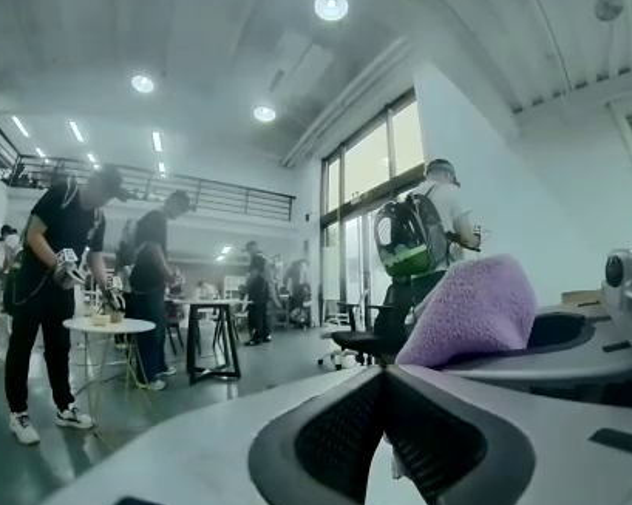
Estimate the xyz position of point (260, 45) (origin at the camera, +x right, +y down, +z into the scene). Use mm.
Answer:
(-1151, -3486, 3304)

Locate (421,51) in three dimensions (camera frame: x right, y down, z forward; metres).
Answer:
(0.585, -1.295, 1.098)

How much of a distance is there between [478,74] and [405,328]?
2.216 meters

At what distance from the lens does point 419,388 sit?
74mm

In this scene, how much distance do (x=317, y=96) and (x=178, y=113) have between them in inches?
121.78

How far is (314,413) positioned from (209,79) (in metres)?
5.565

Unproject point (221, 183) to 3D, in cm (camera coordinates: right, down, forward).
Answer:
(-224.8, -160.0, 543.2)

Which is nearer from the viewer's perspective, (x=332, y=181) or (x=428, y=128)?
(x=428, y=128)

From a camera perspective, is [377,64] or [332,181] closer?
[377,64]

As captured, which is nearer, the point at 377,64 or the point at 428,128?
the point at 428,128

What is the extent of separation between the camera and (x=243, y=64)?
3648 millimetres

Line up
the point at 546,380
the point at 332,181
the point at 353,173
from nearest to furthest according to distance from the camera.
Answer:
the point at 546,380, the point at 353,173, the point at 332,181

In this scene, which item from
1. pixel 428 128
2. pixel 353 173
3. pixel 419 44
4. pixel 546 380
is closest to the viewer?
pixel 546 380

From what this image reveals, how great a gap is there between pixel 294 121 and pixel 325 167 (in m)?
1.351

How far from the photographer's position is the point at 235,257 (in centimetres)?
505.6

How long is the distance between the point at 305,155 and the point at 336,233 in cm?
238.8

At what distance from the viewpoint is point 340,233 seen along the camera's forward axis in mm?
4859

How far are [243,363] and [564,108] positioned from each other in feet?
14.217

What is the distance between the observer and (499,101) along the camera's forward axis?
143.9cm

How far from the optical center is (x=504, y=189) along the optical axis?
5.828 ft

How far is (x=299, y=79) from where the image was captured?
12.999ft

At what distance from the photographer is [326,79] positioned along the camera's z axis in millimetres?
3923

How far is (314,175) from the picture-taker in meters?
5.843
